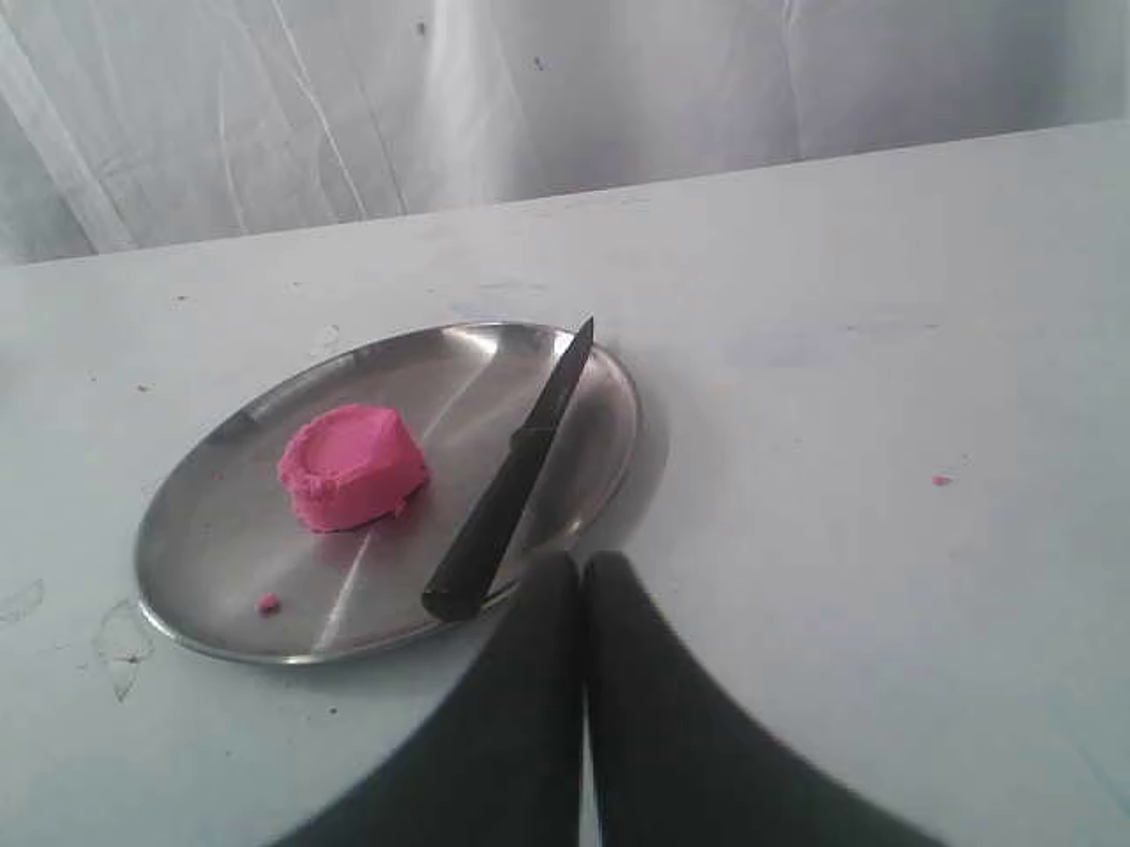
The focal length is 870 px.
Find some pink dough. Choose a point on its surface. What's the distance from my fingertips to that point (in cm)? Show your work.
Where the fingertips would meet: at (575, 630), depth ≈ 12.0 cm
Pink dough: at (354, 466), depth ≈ 42.5 cm
Forward = object depth - fingertip depth = 42.5 - 12.0 = 30.5 cm
Right of the fingertips ≈ -10.4 cm
Down from the fingertips ≈ 0.5 cm
Distance = √(forward² + right² + down²) = √(30.5² + (-10.4)² + 0.5²) = 32.2 cm
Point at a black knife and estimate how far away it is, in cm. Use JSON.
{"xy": [511, 475], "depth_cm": 39.2}
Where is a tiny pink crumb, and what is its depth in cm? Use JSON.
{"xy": [265, 604], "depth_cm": 39.6}
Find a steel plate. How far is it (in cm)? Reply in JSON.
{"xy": [212, 530], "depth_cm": 46.0}
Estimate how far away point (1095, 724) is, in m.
0.26
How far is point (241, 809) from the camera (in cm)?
30.6
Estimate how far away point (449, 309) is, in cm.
62.5
